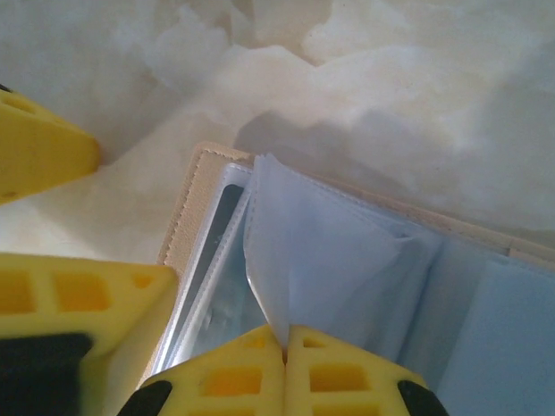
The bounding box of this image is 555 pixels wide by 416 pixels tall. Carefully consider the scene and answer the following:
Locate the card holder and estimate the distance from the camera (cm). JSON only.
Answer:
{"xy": [332, 253], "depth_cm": 10.9}

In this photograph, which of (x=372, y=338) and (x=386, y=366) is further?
(x=372, y=338)

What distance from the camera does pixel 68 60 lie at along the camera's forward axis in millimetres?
155

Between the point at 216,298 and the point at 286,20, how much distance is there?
0.101m

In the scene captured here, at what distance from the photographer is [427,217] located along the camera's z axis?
105 millimetres

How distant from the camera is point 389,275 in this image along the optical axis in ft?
0.347

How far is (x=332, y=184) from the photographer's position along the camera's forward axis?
11.5cm

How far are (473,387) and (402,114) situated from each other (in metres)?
0.082

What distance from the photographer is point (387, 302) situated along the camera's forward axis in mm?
106

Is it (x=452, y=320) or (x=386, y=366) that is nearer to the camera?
(x=386, y=366)

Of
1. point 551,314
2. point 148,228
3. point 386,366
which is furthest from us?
point 148,228

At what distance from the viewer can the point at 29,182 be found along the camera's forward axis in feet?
0.429

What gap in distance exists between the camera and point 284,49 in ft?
0.407

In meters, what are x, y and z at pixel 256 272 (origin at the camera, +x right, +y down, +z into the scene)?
(-0.006, 0.019, 0.101)

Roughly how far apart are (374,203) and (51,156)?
0.117 metres

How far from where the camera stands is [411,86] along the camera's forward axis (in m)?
0.110

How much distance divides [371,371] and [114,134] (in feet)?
0.427

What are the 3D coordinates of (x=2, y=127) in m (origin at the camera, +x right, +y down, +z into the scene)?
(-0.091, -0.027, 0.115)
